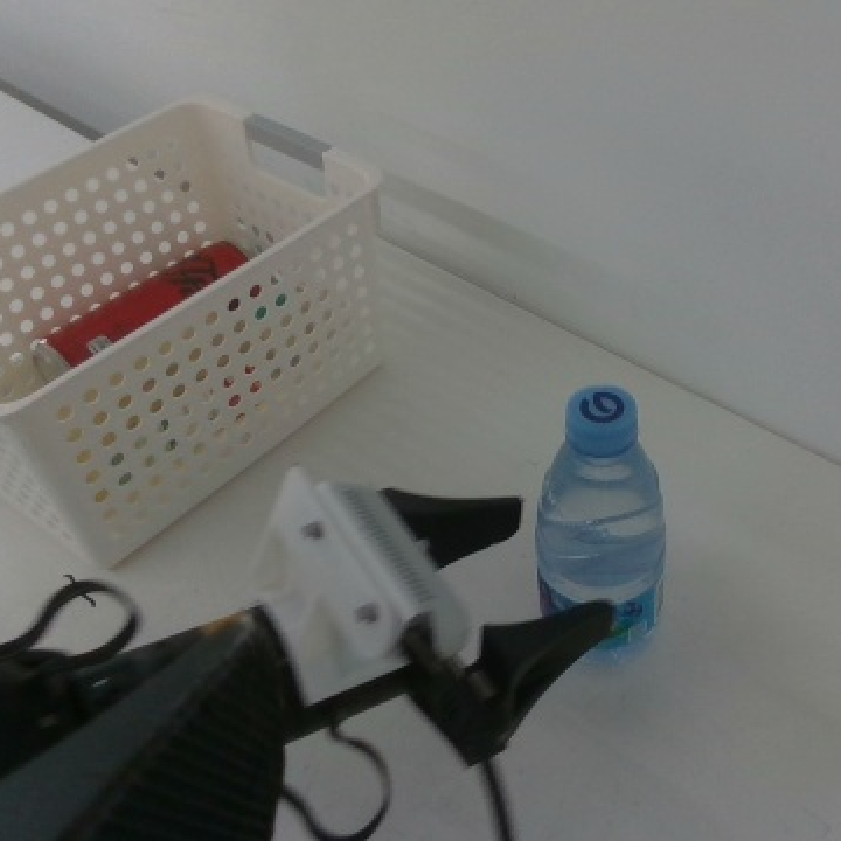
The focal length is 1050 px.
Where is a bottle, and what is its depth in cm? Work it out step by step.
Position in the image: (603, 524)
Edges: (536, 523), (664, 523)
Span in the image = 664 − 536 = 128 px
Physical span ≈ 5.9 cm
Distance = focal length × physical span / span in the image = 1050 × 5.9 / 128 = 48.4 cm
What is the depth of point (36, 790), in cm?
8.1
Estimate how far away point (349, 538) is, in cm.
37.2
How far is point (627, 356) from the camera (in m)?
0.735
